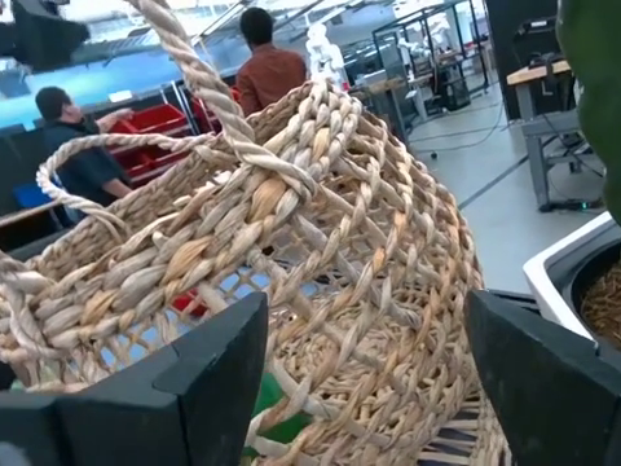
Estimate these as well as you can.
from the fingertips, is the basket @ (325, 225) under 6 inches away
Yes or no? yes
